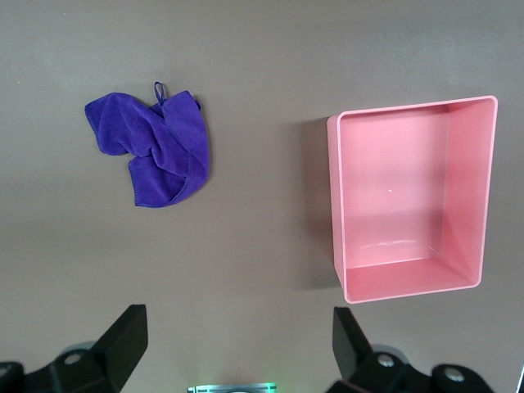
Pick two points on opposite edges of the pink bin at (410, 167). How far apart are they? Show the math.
Physical size ≈ 33.0 cm
Edge pixels: (411, 105), (421, 293)
Apparent size = √((421 - 411)² + (293 - 105)²) = 188 px
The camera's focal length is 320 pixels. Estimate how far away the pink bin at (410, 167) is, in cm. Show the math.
Distance = focal length × physical size / apparent size = 320 × 33.0 / 188 = 56.2 cm
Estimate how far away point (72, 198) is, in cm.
57.0
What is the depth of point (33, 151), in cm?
54.5
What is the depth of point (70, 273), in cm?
60.8
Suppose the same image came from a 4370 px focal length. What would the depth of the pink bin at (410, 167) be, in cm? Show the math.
Distance = focal length × physical size / apparent size = 4370 × 33.0 / 188 = 767.1 cm
